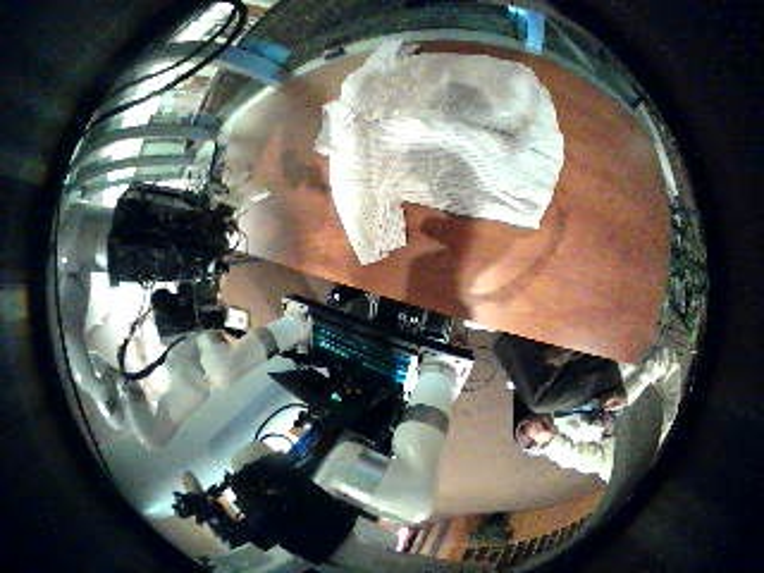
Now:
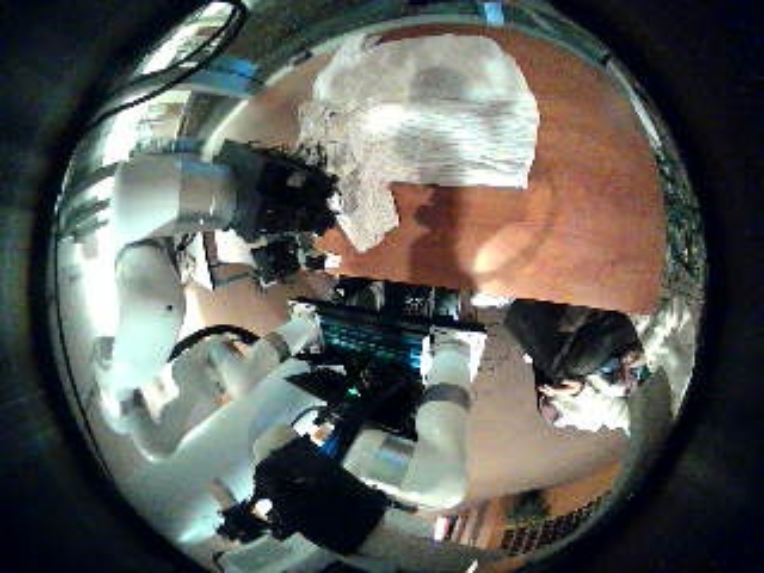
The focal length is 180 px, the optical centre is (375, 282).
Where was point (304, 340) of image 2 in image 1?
[293, 339]
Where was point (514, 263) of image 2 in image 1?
[510, 298]
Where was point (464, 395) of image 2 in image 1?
[443, 418]
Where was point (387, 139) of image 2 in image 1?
[408, 156]
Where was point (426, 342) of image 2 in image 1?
[413, 361]
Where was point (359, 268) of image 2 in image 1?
[359, 280]
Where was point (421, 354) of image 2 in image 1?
[407, 371]
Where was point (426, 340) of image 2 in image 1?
[413, 358]
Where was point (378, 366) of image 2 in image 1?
[362, 375]
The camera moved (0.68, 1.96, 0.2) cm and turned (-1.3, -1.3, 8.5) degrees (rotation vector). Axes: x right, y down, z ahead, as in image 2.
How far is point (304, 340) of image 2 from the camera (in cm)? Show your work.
Match in image 1: (293, 339)
Lens distortion: small
With the camera's turn undone = (293, 339) rotated by (1.3, 1.3, -8.5) degrees = (307, 345)
Shift in y = 345 - 340 = 5 px, too small to triangulate
Depth by eye ~ 51.2 cm
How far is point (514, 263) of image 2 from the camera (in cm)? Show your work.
Match in image 1: (510, 298)
Lens distortion: too large to triangulate
Depth by eye ~ 25.0 cm
